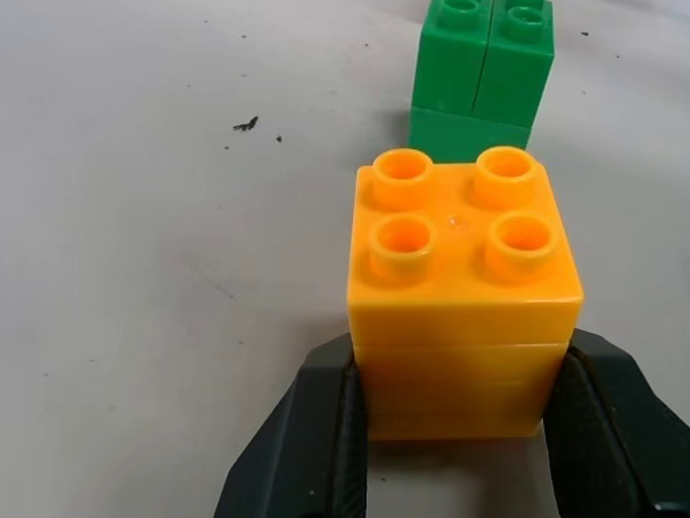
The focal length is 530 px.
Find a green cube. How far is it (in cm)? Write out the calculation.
Position in the image: (454, 33)
Edge pixels: (419, 45), (484, 55)
Size in the image = sqrt((484 - 419)**2 + (55 - 45)**2) = 66 px
Real size ~ 1.5 cm
Depth = focal length * real size / size in the image = 530 * 1.5 / 66 = 12.0 cm
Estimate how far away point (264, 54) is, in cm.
17.7
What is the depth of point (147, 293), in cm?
11.2
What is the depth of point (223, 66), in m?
0.170
